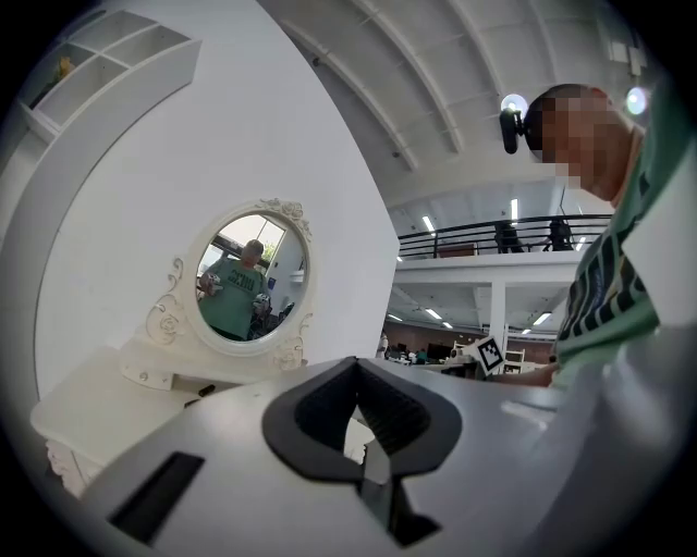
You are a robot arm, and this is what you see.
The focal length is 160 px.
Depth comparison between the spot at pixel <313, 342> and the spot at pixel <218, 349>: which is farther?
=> Comparing how far the spot at pixel <313, 342> and the spot at pixel <218, 349> are from the camera, the farther is the spot at pixel <313, 342>.
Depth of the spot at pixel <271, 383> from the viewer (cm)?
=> The z-distance from the camera to the spot at pixel <271, 383> is 7.2 centimetres.
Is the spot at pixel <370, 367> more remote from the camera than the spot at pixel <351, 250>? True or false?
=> False.
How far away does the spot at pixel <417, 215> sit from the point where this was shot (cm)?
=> The spot at pixel <417, 215> has a depth from the camera of 495.9 centimetres.
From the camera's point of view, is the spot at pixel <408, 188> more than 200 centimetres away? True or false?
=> True.
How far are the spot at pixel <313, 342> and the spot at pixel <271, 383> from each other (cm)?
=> distance from the spot at pixel <313, 342> to the spot at pixel <271, 383> is roughly 81.1 centimetres
